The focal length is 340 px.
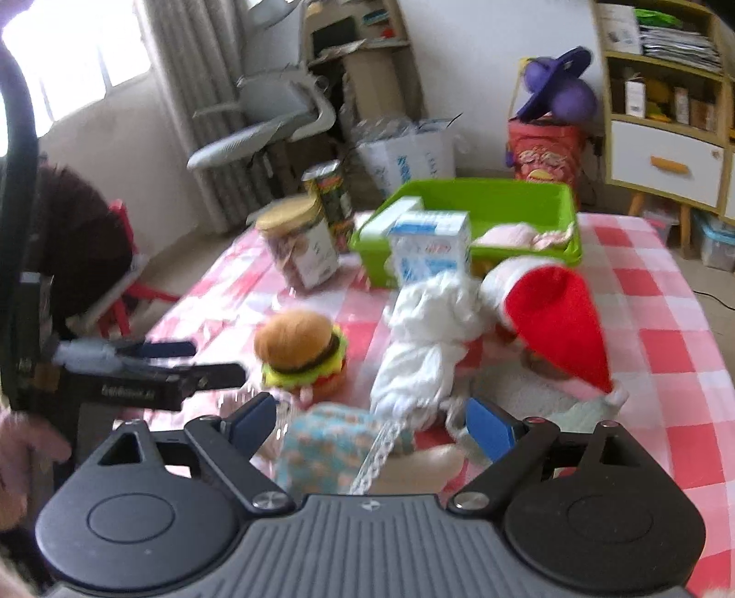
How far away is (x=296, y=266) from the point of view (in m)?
0.413

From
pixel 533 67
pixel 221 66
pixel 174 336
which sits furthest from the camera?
pixel 221 66

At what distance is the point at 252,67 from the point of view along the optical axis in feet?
4.038

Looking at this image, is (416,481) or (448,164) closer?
(416,481)

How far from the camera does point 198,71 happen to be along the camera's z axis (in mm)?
1170

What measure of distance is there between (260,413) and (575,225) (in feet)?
1.127

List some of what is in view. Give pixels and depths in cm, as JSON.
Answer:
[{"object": "green bin", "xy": [487, 202], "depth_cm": 46.1}, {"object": "white cloth", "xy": [426, 331], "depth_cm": 25.5}, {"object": "patterned cloth", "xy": [330, 446], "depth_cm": 19.2}, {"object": "hamburger", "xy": [302, 354], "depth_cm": 26.7}]

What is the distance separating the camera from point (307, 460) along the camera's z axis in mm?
190

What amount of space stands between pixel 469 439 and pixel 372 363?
135 millimetres

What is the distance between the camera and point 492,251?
300 millimetres

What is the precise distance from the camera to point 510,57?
894 millimetres

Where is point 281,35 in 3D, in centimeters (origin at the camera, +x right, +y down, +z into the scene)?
(-36.4, -116.4, 101.2)

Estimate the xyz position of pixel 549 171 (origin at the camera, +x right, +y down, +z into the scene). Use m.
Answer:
(0.568, -0.469, 0.907)

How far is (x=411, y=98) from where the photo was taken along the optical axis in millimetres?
1317

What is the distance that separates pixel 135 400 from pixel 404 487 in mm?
172

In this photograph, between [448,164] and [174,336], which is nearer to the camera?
[174,336]

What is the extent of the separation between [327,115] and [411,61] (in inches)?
18.95

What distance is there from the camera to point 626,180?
71.8cm
